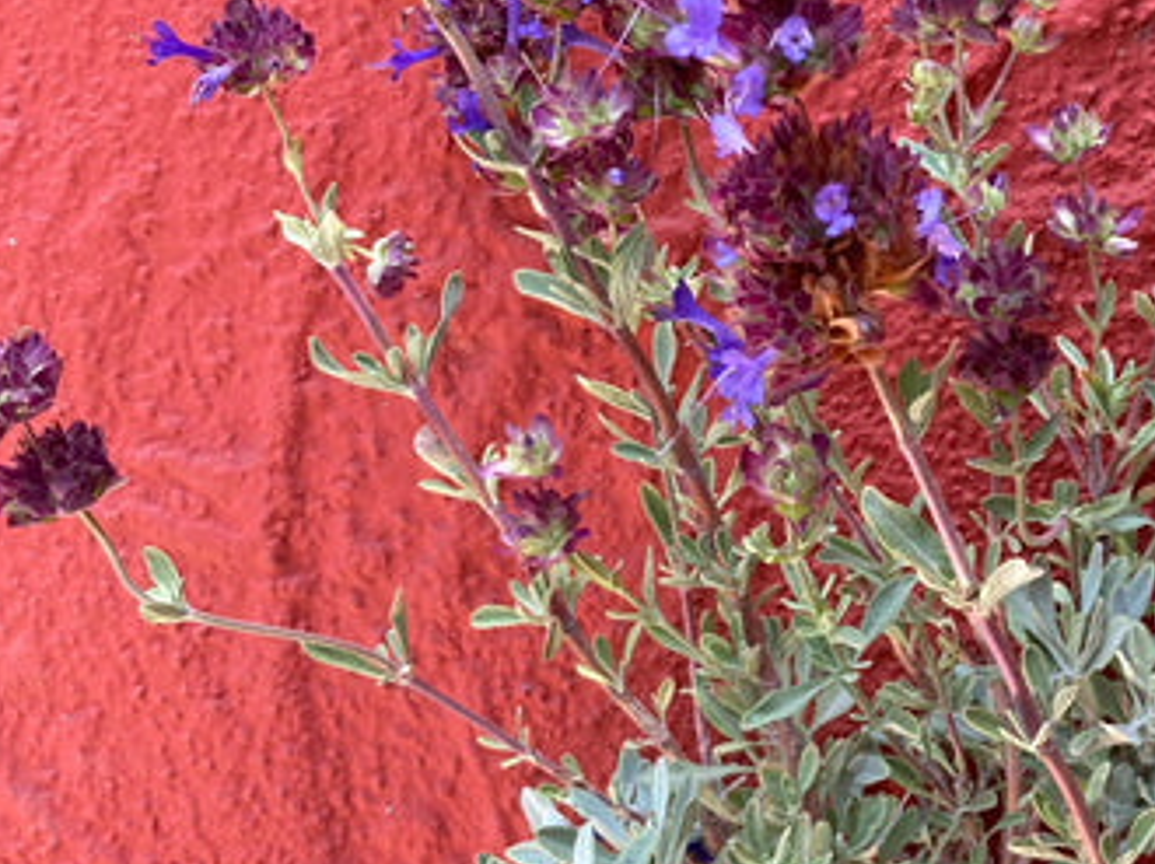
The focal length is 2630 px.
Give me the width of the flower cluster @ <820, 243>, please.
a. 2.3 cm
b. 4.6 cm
b
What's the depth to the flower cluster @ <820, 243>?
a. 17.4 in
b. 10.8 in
a
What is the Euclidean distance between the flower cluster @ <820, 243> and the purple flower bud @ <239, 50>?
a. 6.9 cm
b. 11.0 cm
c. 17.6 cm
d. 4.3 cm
c
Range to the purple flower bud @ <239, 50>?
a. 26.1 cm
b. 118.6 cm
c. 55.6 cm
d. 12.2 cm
c
